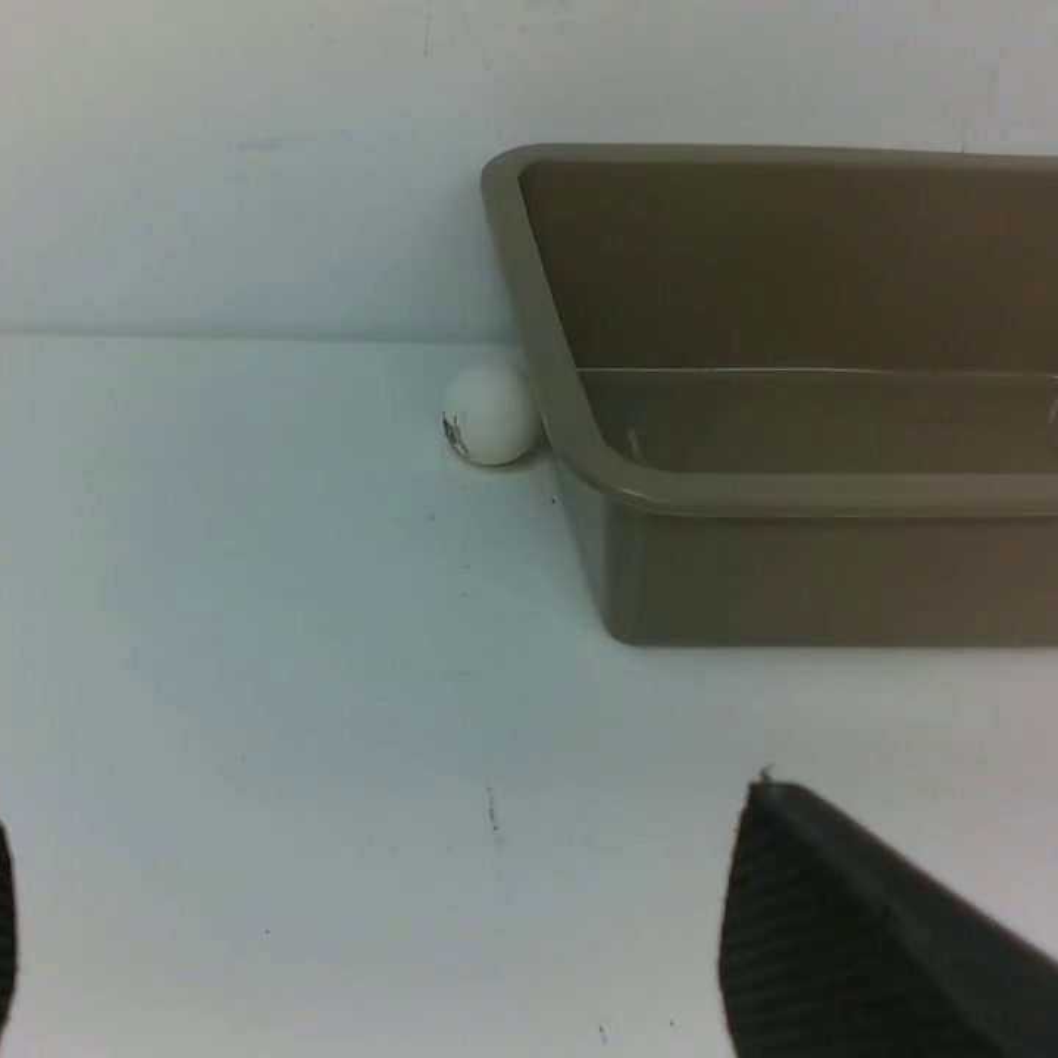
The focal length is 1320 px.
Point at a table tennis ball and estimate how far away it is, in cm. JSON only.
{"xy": [490, 415], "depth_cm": 50.7}
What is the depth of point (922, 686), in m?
0.45
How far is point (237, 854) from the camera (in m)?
0.38
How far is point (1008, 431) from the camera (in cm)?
56.6
